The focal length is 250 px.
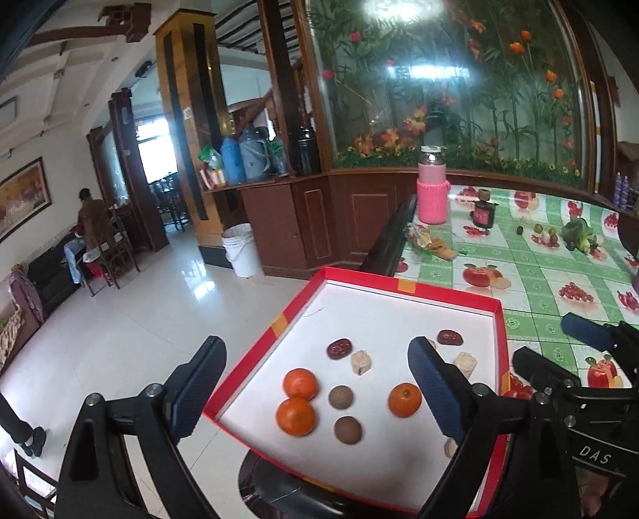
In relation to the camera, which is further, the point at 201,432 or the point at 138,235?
the point at 138,235

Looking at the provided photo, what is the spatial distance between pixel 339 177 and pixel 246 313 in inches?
41.32

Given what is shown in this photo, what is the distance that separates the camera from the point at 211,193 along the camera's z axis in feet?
5.92

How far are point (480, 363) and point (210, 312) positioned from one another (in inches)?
66.98

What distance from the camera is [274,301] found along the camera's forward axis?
5.348 ft

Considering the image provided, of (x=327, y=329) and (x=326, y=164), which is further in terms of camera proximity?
(x=326, y=164)

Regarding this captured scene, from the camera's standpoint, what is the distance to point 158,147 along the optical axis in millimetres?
3444

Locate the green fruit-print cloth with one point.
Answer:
(535, 280)

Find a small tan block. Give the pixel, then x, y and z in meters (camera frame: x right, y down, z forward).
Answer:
[360,362], at (0.043, 0.092, 0.231)

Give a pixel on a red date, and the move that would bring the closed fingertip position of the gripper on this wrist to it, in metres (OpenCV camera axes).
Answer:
(340, 348), offset (0.024, 0.047, 0.117)

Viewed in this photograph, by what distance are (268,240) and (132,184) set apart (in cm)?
246.1

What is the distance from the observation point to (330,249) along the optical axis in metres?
1.71

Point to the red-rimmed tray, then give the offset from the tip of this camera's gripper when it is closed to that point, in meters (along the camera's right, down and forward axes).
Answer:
(403,284), offset (0.116, -0.015, 0.185)

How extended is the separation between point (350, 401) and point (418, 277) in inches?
9.85

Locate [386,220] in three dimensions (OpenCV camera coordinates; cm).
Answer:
(42.9, -30.5, 146.2)

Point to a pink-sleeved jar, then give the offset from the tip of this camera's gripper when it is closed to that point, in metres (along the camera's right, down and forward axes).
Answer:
(432, 196), offset (0.265, -0.204, 0.373)

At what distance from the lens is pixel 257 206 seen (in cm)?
159.8

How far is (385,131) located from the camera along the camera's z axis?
1.21 metres

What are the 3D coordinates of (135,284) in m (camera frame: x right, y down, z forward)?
(-2.041, 0.158, 2.220)

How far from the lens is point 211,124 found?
1.65 m

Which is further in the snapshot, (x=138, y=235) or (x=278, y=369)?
(x=138, y=235)

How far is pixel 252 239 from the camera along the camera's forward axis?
185.1cm
